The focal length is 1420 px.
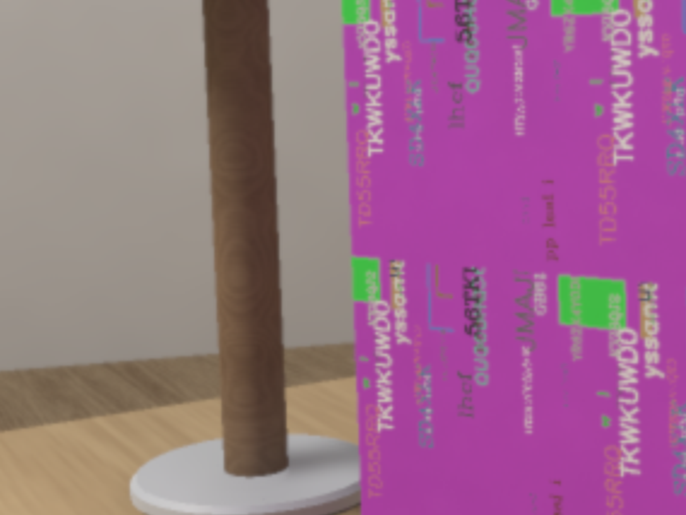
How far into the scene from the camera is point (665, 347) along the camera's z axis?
0.30 metres

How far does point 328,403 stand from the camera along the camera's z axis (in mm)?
603

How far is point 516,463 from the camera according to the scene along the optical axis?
332 millimetres

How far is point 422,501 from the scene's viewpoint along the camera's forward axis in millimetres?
353
